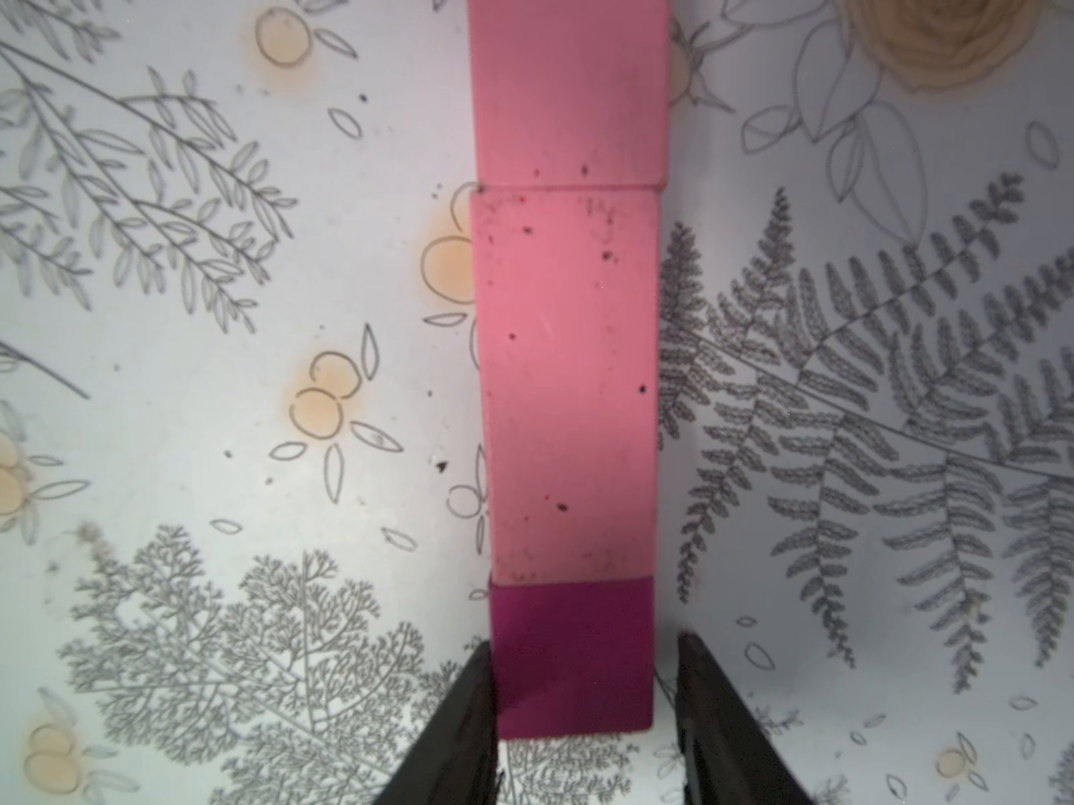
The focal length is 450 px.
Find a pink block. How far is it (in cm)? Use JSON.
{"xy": [576, 465], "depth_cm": 7.6}
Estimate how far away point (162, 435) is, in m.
0.086
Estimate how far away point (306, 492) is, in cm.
9.0
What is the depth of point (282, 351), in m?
0.084
